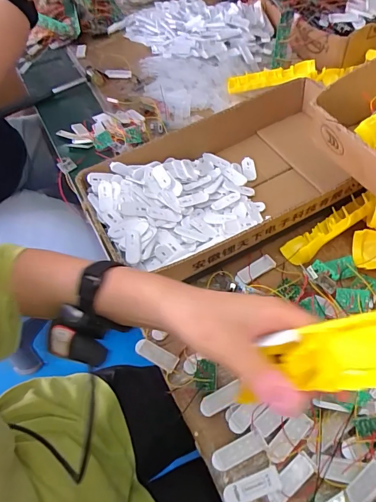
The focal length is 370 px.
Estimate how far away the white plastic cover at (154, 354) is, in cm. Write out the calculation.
Opposite edges: (136, 342), (175, 367)
Physical size ~ 5.6 cm
Size in the image = sqrt((175 - 136)**2 + (367 - 342)**2) = 46 px
Depth = focal length * physical size / size in the image = 370 * 5.6 / 46 = 45.0 cm
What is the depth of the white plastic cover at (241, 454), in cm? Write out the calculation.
Opposite edges: (212, 466), (262, 438)
Physical size ~ 5.8 cm
Size in the image = sqrt((262 - 212)**2 + (466 - 438)**2) = 57 px
Depth = focal length * physical size / size in the image = 370 * 5.8 / 57 = 37.6 cm
